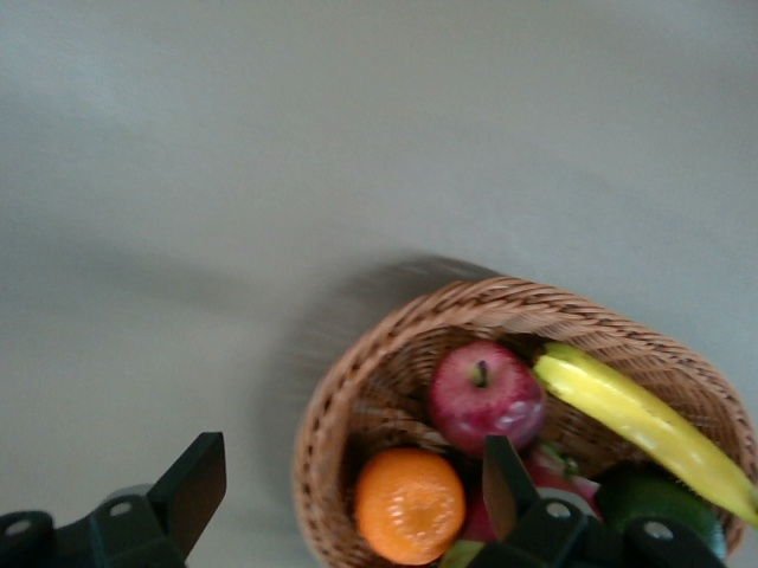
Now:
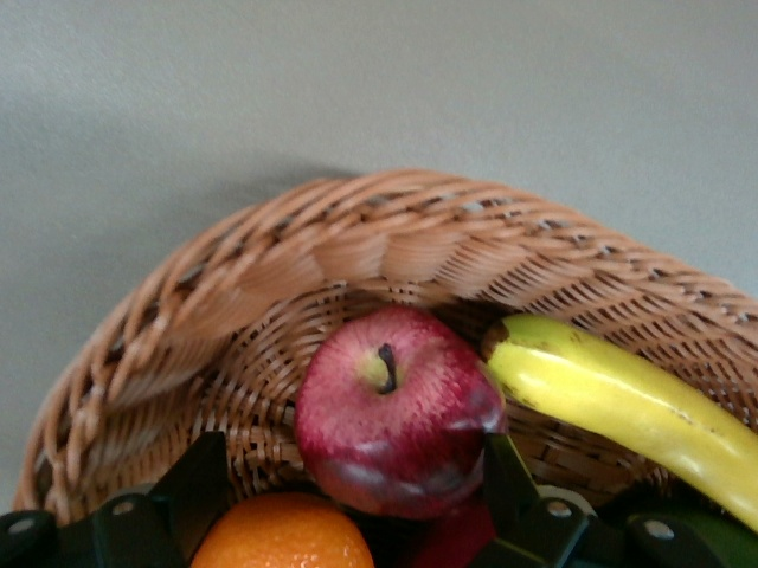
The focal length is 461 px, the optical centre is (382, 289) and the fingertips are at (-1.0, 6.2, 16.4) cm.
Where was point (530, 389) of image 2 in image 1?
[557, 385]
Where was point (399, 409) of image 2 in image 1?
[492, 394]
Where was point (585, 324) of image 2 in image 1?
[590, 355]
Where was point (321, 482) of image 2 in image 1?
[448, 433]
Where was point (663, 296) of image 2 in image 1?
[635, 346]
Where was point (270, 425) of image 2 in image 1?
[396, 408]
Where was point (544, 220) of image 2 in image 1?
[569, 304]
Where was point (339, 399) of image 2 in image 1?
[459, 389]
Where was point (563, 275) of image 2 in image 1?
[577, 330]
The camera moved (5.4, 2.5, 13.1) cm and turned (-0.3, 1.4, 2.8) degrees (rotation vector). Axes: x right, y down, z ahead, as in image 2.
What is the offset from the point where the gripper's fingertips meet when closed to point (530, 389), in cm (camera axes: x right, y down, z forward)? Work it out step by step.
Match in image 1: (557, 385)
Lens distortion: small
Without the rotation = (557, 385) rotated by (0.3, -1.4, -2.8) degrees = (548, 373)
Parallax in x = 548 - 530 = 18 px
Pixels from centre = 548 - 382 = 166 px
Depth = (focal length · move right - pixels from centre · move ahead) / parallax = (461 · 5.4 - 166 · 13.1) / 18 = (2489.4 - 2174.6) / 18 = 314.8 / 18 = 17.5 cm
Right of the camera = (x - centre x) · depth / focal length = (530 - 382) · 17.5 / 461 = 5.6 cm
Down from the camera = (y - centre y) · depth / focal length = (389 - 289) · 17.5 / 461 = 3.8 cm
From the fingertips = (right, down, depth) - fingertips = (5.6, 3.8, 17.5) - (-1.0, 6.2, 16.4) = (6.6, -2.4, 1.1) cm
Is that point where the fingertips would close? no
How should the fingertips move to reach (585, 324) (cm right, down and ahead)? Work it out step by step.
Match in image 1: (590, 355)
Lens distortion: small, but the point shifts too little to triangulate reliably
Depth ≈ 20.7 cm
Right of the camera = (x - centre x) · depth / focal length = (585 - 382) · 20.7 / 461 = 9.1 cm
Down from the camera = (y - centre y) · depth / focal length = (324 - 289) · 20.7 / 461 = 1.6 cm
From the fingertips = (right, down, depth) - fingertips = (9.1, 1.6, 20.7) - (-1.0, 6.2, 16.4) = (10.1, -4.6, 4.3) cm
Is that point where the fingertips would close? no
